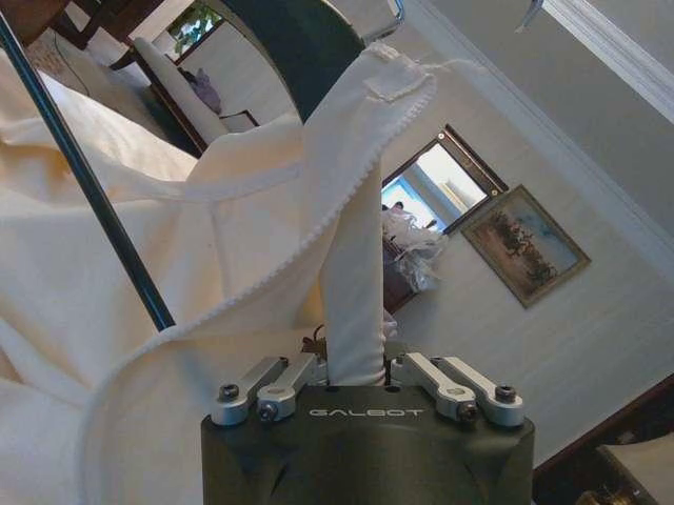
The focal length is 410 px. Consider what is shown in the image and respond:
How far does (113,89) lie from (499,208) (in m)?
3.155

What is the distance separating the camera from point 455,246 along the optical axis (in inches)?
134.63

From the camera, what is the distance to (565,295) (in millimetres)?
3202

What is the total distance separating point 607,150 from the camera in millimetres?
2967

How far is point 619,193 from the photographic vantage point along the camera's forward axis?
3.157 metres

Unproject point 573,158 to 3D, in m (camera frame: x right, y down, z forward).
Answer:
(1.932, -0.775, 3.280)

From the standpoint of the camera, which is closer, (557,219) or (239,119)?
(557,219)

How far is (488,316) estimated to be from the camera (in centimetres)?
331.2

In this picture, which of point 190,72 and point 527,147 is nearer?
point 527,147

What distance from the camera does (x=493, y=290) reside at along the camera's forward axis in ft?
10.898

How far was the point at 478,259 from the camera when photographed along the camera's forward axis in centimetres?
337.0

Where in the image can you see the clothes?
[212, 242]

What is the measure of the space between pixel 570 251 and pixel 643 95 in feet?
4.136

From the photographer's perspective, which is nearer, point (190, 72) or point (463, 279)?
point (463, 279)

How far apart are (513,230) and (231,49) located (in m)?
3.153

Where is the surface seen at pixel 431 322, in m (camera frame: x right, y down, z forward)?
(0.817, 0.558, 3.403)

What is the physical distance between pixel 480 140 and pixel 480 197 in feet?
1.633

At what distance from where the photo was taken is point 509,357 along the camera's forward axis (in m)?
3.246
